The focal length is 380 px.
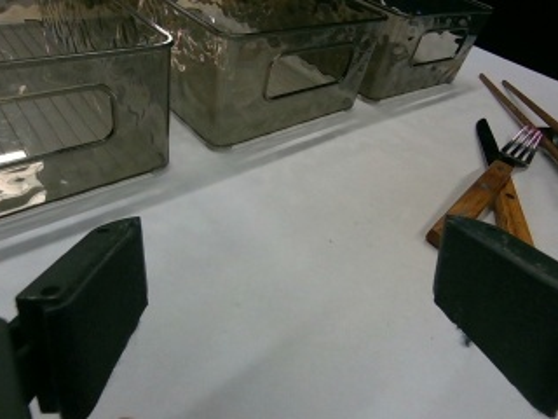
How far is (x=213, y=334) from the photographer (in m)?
0.158

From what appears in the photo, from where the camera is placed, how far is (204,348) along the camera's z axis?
15.3cm

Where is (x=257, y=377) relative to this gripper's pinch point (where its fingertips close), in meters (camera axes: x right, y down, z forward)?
(-0.013, 0.059, 0.034)

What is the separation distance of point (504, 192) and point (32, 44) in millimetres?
393

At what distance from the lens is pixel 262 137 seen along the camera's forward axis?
276mm

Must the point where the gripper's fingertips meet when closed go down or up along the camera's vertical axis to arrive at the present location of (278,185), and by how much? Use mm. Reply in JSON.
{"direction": "up", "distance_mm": 22}

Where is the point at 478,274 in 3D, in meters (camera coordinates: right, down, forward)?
(0.044, 0.014, 0.085)

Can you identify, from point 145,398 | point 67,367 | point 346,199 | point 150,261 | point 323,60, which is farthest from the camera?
point 323,60

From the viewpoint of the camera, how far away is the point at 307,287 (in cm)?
18.6

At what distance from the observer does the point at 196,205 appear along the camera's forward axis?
0.213 meters

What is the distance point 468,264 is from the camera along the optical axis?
8.7cm

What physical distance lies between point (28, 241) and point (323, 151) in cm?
19.4

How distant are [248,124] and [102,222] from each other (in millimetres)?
115

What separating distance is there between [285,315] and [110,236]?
0.106 m

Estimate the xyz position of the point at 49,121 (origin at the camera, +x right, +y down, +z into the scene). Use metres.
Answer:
(-0.151, -0.058, 0.240)

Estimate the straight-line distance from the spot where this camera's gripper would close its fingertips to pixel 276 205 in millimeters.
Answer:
113

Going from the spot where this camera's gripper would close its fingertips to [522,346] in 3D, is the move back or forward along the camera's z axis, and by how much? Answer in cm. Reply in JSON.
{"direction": "back", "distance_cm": 3.9}

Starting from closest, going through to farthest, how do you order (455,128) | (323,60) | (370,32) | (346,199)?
(346,199) < (370,32) < (323,60) < (455,128)

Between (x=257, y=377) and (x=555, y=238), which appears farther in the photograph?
(x=555, y=238)

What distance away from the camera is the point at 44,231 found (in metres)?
0.178

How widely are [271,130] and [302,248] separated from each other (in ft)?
0.351

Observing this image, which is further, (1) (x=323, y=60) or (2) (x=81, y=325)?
(1) (x=323, y=60)

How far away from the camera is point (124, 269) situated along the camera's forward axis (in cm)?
8.2

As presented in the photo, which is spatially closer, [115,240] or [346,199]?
[115,240]

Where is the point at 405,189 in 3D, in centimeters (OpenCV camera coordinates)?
(8.6, -1.4, 26.3)

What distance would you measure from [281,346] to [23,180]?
0.464 ft

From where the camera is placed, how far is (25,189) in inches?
6.90
